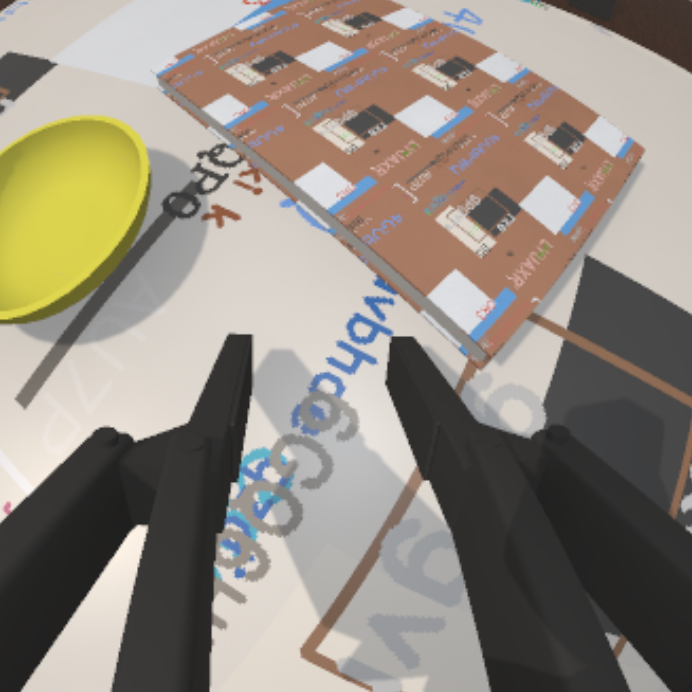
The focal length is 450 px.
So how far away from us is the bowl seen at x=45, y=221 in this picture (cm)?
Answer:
Maybe 14.9 cm.
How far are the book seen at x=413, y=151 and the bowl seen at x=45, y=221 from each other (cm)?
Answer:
Best guess: 15.1 cm.
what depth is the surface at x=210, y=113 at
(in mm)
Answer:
Close to 160 mm.
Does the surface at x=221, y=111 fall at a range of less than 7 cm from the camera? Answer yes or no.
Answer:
no
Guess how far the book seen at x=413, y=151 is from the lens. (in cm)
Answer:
The depth is 15.3 cm.
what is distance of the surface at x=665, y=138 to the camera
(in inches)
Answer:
7.2 in from the camera.
